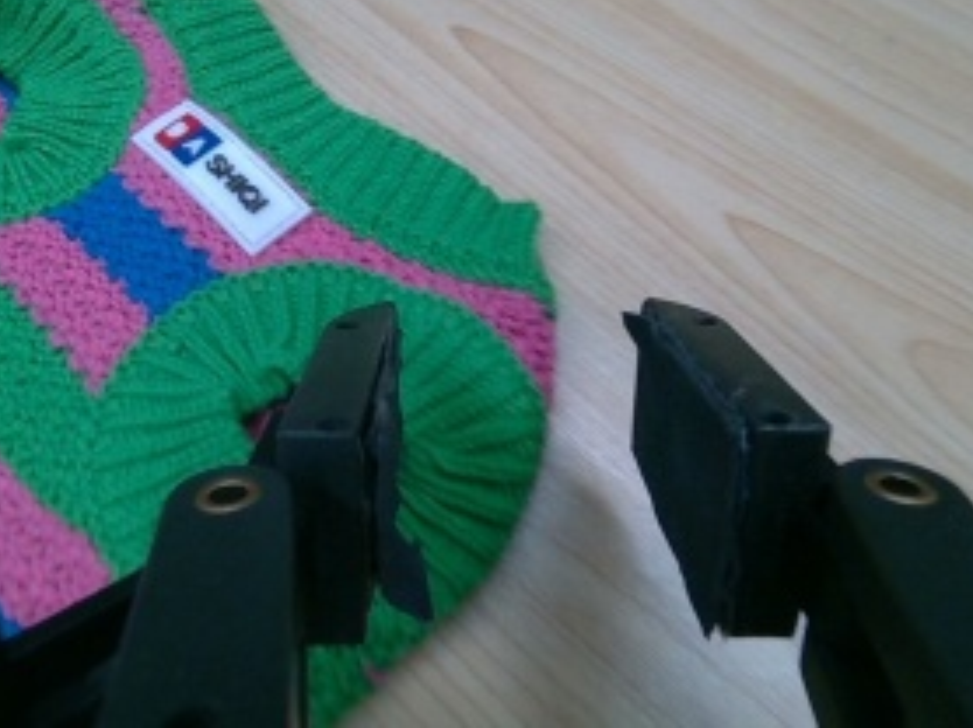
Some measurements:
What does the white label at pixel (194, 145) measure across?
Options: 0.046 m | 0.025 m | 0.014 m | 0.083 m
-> 0.014 m
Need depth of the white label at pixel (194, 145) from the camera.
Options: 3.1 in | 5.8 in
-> 5.8 in
